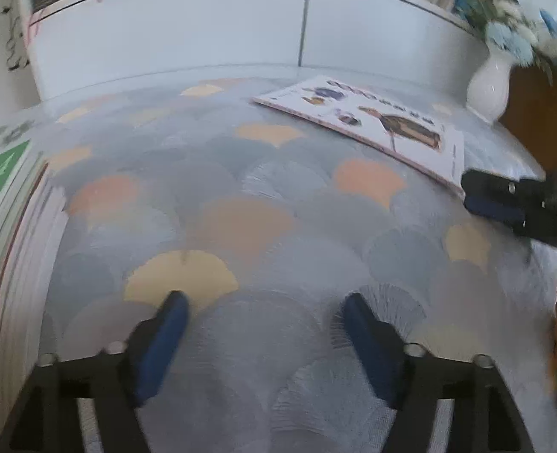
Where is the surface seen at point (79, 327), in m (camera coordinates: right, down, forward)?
(-0.095, 0.049, 0.092)

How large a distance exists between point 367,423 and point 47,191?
207mm

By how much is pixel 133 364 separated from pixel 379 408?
0.098 metres

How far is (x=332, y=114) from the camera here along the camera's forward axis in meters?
0.239

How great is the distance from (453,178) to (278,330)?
190 millimetres

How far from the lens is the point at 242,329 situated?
10.6cm

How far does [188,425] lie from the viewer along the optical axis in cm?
7.6

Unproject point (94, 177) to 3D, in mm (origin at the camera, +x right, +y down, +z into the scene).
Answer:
(-138, -37, 159)

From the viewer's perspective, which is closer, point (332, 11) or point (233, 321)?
point (233, 321)

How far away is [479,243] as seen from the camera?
0.153 metres

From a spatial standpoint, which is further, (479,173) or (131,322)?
(479,173)

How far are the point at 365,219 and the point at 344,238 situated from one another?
0.073ft

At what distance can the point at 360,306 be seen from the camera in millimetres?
101

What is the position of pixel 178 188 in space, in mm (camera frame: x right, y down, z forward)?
(-63, -24, 157)

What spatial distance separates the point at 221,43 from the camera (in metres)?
0.335

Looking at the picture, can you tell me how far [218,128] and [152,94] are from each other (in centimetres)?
14.7

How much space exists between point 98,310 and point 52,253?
0.179ft

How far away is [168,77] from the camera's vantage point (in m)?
0.323

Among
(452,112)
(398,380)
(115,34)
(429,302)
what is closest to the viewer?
(398,380)

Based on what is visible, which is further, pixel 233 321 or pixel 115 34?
pixel 115 34

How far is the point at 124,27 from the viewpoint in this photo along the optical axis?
26.6 cm

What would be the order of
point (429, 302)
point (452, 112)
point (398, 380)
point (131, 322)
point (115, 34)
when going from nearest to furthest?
point (398, 380)
point (131, 322)
point (429, 302)
point (115, 34)
point (452, 112)

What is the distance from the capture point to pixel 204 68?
35.1cm
